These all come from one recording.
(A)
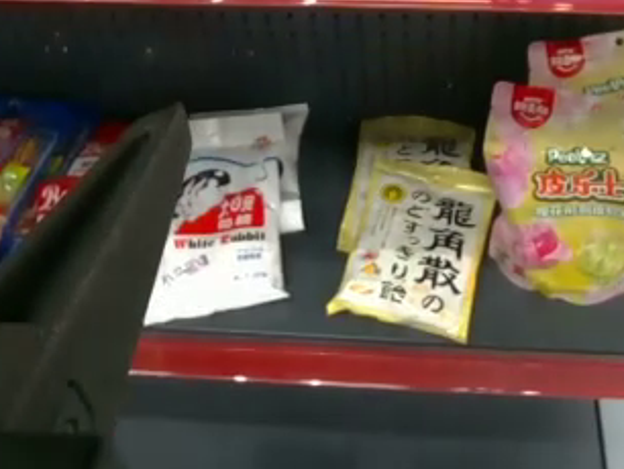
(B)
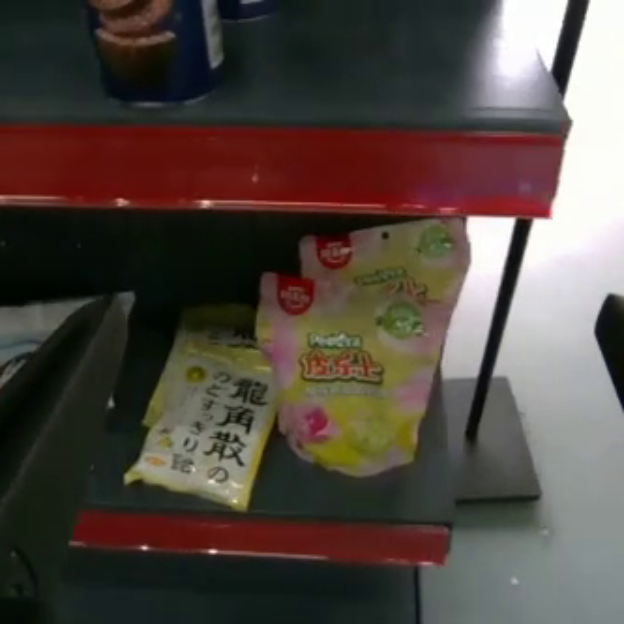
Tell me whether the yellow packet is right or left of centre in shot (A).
right
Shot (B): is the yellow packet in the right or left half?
left
